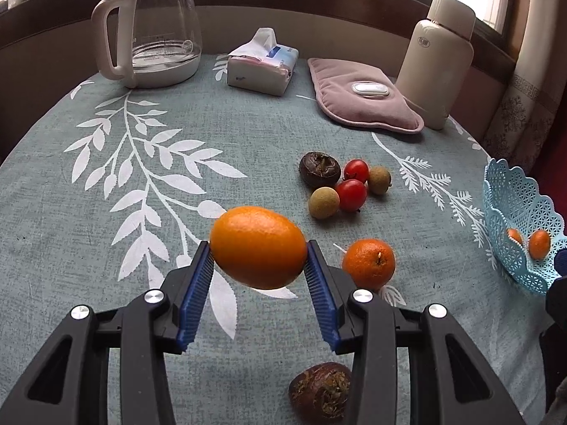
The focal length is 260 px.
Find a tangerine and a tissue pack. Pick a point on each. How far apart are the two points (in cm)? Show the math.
Tangerine: pixel (257, 245), depth ≈ 10.3 cm
Tissue pack: pixel (261, 66), depth ≈ 35.5 cm
Gap in the image plane ≈ 19.6 cm
Depth gap = 35.5 − 10.3 = 25.2 cm
Straight-line distance = √(gap in the image plane² + depth gap²) = √(19.6² + 25.2²) = 31.9 cm
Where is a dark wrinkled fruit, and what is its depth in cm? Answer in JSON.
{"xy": [320, 170], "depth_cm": 23.5}
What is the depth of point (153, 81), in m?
0.367
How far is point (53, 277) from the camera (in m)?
0.142
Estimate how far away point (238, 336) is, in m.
0.143
